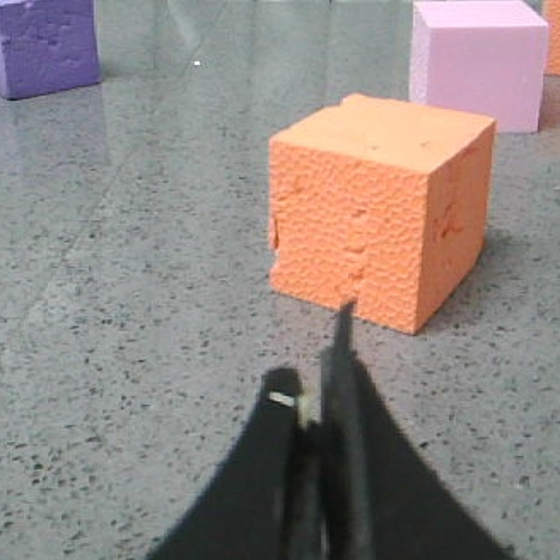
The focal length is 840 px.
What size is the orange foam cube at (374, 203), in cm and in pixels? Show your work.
Real size: about 8.3 cm
Opposite edges: (357, 314), (390, 100)
Apparent size = sqrt((390 - 357)^2 + (314 - 100)^2) = 217 px
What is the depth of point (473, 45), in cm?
43.4
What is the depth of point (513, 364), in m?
0.27
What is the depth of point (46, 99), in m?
0.51
